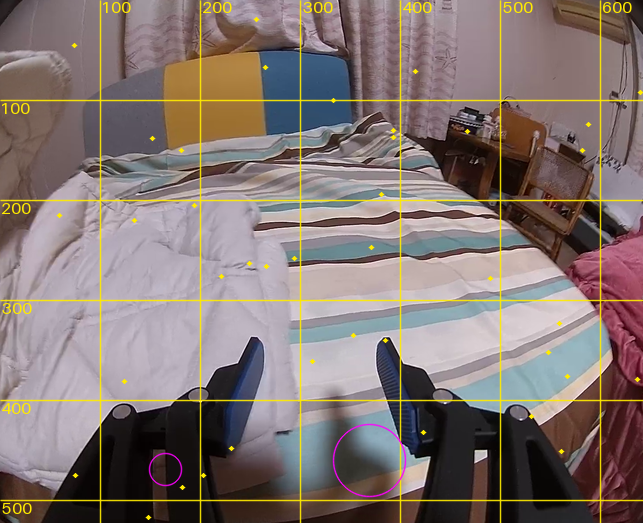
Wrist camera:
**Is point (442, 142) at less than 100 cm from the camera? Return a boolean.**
False

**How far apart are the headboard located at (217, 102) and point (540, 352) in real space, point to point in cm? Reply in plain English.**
Around 112.9 cm, point to point.

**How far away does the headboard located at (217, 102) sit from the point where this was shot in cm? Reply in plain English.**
About 85.0 cm.

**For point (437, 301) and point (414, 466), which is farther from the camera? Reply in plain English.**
I'd go with point (437, 301).

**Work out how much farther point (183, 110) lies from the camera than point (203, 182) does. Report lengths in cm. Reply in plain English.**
I'd say 36.1 cm.

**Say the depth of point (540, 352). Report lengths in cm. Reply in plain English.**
18.2 cm, roughly.

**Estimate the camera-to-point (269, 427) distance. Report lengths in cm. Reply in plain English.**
Maybe 10.3 cm.

